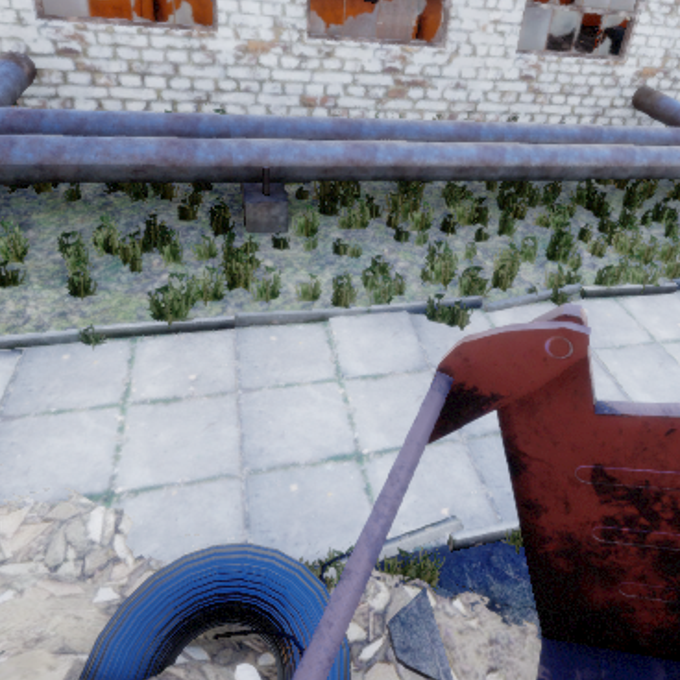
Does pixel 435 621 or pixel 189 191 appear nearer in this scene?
pixel 435 621

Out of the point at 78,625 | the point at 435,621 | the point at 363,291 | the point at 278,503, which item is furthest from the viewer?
the point at 363,291

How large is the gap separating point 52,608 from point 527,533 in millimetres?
3077

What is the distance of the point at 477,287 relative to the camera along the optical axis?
7427mm

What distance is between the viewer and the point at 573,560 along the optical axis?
2.49 m

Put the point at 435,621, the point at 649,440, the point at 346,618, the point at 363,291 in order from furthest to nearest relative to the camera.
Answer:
1. the point at 363,291
2. the point at 435,621
3. the point at 649,440
4. the point at 346,618

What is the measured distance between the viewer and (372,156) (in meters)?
8.13

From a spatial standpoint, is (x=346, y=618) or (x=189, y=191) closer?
(x=346, y=618)

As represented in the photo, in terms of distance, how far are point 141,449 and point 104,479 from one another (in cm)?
36

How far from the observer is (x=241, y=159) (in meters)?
7.87

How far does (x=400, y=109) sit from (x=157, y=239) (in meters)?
6.73

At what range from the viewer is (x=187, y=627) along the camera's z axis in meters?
3.74

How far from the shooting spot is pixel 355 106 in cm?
1200

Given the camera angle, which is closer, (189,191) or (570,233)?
(570,233)

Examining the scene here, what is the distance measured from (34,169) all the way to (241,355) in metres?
3.57

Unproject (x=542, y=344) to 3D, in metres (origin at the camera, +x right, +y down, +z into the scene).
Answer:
(0.68, 0.01, 1.91)

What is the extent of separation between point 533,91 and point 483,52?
5.21ft

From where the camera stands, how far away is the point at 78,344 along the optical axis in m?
6.63

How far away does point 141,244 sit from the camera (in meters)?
7.97

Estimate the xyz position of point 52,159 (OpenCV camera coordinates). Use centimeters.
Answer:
(-338, -223, 753)

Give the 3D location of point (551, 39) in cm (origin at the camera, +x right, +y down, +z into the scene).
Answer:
(833, -1187, 2098)

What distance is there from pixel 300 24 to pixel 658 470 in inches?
437

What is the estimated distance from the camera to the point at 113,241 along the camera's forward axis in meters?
7.85
